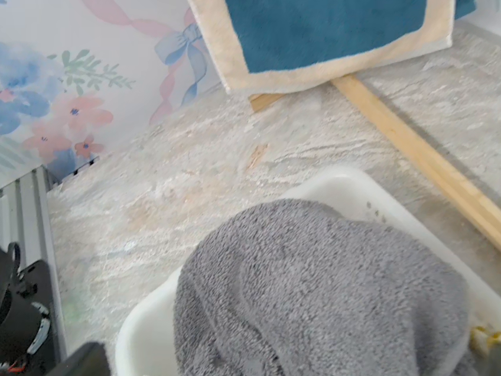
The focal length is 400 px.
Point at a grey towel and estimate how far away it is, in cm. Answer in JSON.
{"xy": [321, 312], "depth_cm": 23.8}
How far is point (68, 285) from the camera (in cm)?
51.2
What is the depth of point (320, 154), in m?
0.56
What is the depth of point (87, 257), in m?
0.54
